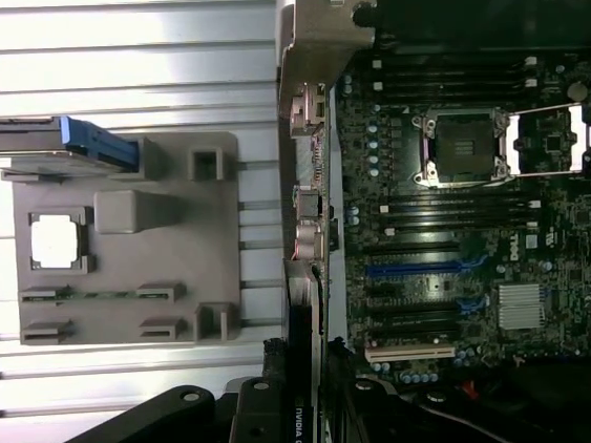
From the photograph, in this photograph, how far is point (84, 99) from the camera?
40.5 cm

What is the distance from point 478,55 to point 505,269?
0.694ft

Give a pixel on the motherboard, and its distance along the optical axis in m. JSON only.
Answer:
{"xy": [456, 233], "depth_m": 0.409}

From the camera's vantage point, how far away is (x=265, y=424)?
0.086m

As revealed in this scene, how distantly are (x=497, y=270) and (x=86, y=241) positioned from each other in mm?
407

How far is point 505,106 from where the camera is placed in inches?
15.99

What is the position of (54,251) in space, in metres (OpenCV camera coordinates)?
(-0.230, 0.029, 0.385)

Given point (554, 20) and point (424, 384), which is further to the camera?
point (424, 384)

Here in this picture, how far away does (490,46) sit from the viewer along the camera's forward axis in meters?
0.393

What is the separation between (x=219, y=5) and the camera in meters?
0.407

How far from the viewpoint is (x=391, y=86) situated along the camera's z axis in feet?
1.299

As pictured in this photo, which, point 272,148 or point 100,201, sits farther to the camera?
point 272,148

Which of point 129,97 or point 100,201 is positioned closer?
point 100,201

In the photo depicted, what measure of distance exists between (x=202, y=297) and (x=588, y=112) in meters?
0.427

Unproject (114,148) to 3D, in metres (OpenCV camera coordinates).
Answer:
(-0.142, -0.057, 0.321)

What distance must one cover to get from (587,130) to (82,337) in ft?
1.660

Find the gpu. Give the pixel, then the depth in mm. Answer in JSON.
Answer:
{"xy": [304, 317], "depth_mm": 143}

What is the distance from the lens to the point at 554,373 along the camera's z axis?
0.382 m

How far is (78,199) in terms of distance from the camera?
0.400 m
